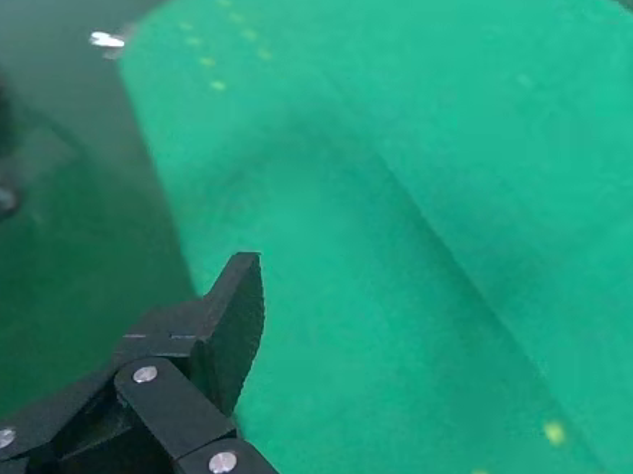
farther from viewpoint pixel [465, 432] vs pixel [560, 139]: pixel [560, 139]
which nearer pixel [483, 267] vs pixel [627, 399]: pixel [627, 399]
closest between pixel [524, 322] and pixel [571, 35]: pixel [524, 322]
